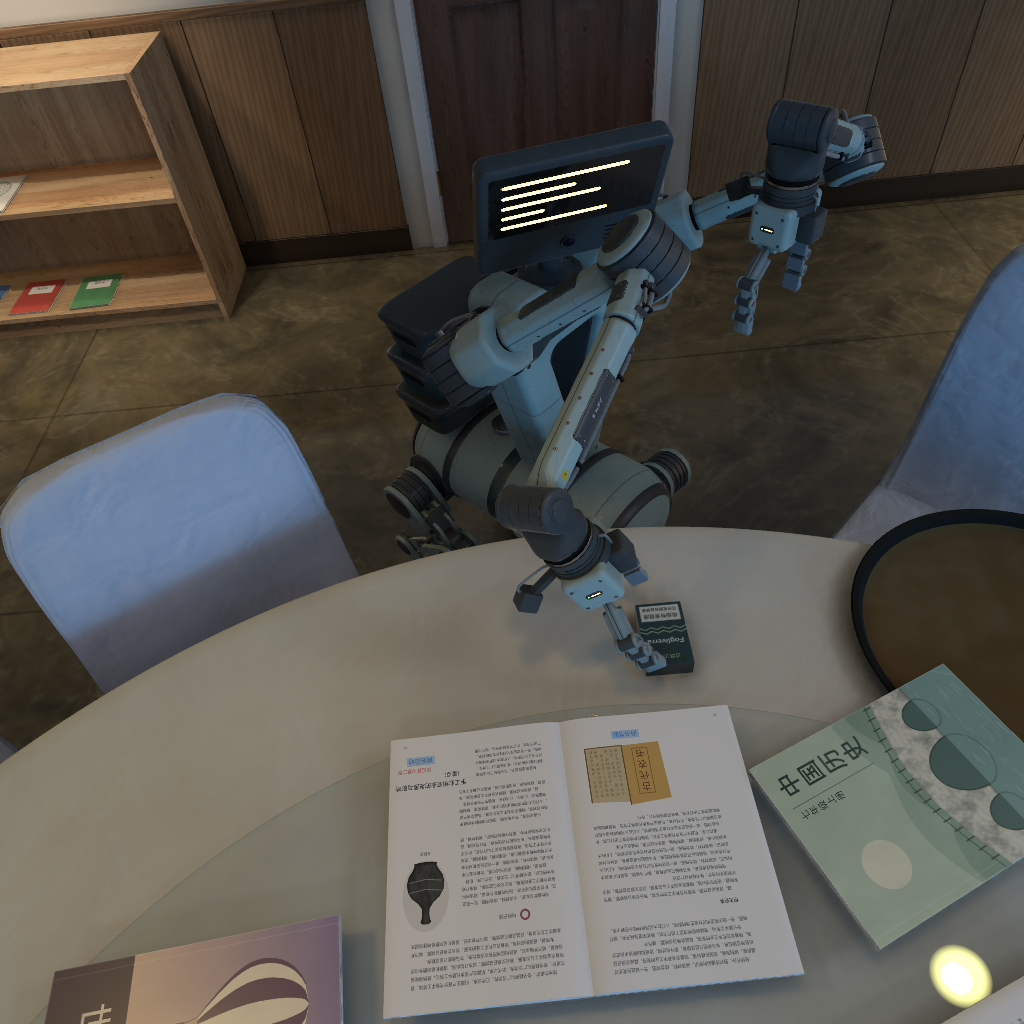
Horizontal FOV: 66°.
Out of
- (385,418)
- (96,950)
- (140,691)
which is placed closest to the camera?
(96,950)

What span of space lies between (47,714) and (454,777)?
145.8cm

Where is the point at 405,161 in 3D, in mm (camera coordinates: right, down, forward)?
(-388, -1278, 2887)

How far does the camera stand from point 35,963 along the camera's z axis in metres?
0.784

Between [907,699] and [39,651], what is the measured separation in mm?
1962

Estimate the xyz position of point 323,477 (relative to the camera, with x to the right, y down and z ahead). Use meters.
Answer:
(-0.550, -0.101, 2.309)

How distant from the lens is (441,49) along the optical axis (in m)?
2.622

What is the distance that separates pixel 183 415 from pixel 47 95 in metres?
2.286

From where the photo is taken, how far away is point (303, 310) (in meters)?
2.905

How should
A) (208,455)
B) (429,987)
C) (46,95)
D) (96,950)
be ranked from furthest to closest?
1. (46,95)
2. (208,455)
3. (96,950)
4. (429,987)

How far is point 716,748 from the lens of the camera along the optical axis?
32.70 inches

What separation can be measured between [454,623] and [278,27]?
7.798ft

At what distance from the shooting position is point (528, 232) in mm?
1067

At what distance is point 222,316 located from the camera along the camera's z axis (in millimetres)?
2914

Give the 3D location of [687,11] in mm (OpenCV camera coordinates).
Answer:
(571, -1628, 2576)

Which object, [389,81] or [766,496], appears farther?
[389,81]

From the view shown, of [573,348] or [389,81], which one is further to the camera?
[389,81]

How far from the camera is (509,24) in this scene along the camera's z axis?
2.584m

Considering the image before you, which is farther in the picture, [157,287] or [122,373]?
[157,287]

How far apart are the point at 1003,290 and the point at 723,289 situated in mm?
1603

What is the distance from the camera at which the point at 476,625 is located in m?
1.011

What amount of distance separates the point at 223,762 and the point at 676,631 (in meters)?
0.552

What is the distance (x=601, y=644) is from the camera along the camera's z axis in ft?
3.209
